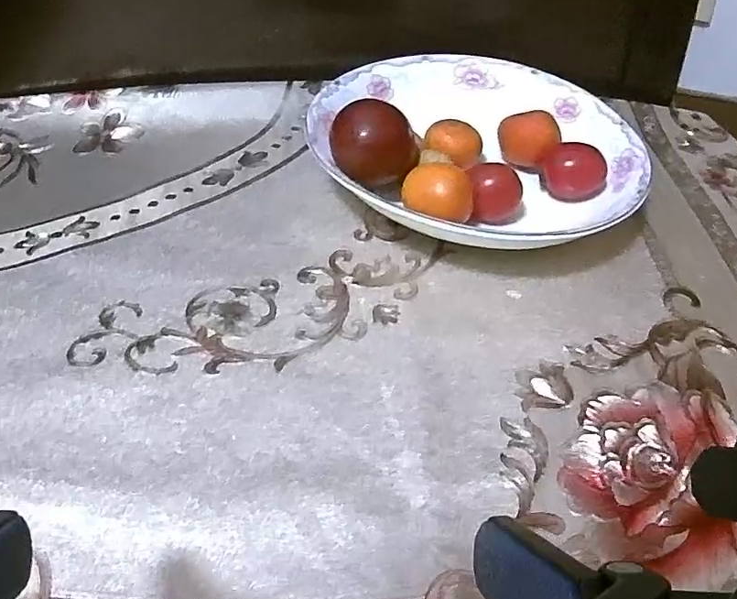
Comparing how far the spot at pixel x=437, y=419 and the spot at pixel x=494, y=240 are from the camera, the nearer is the spot at pixel x=437, y=419.
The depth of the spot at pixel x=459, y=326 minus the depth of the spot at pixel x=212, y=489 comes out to 6.6cm.
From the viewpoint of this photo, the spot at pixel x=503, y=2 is 40.2cm away.
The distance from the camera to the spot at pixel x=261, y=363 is 26.2cm.
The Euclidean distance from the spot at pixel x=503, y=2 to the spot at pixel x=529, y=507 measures 31.6cm.
